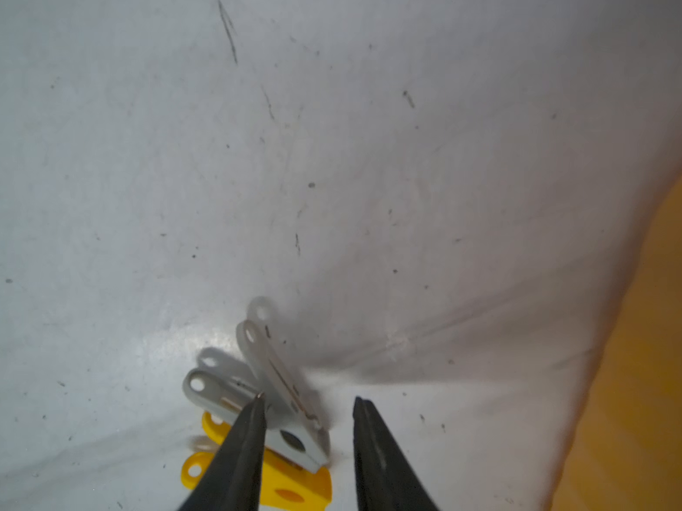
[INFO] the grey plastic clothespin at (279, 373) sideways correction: 1 centimetre to the left
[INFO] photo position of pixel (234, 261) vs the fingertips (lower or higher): higher
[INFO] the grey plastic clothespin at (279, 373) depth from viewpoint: 10 centimetres
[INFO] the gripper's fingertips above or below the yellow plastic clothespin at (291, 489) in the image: above
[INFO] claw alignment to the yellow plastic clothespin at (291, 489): 1 centimetre to the left, 3 centimetres down
